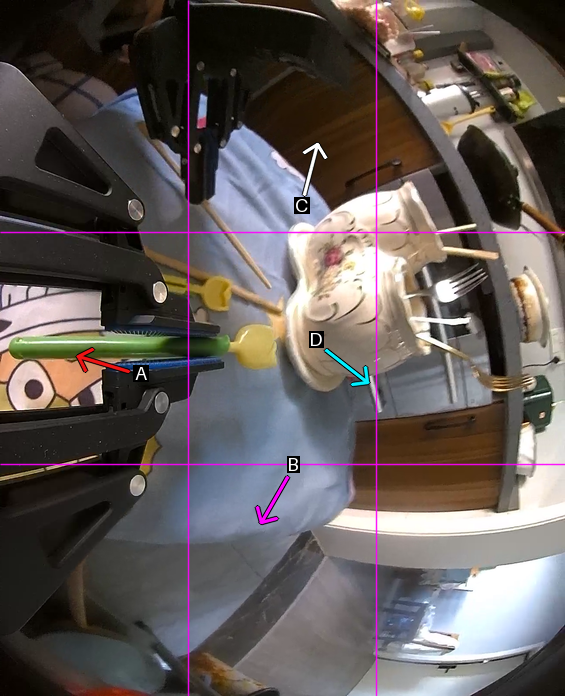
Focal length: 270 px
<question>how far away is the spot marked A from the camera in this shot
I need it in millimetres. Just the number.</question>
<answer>87</answer>
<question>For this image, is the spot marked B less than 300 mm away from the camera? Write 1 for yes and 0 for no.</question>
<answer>1</answer>
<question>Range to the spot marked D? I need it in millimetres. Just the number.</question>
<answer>697</answer>
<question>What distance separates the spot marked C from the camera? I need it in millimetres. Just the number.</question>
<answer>538</answer>
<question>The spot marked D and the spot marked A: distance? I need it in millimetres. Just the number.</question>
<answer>696</answer>
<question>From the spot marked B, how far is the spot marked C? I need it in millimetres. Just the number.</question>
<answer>762</answer>
